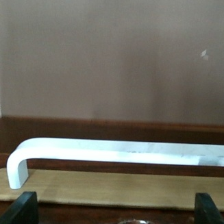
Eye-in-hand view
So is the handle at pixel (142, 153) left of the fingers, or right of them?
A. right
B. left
A.
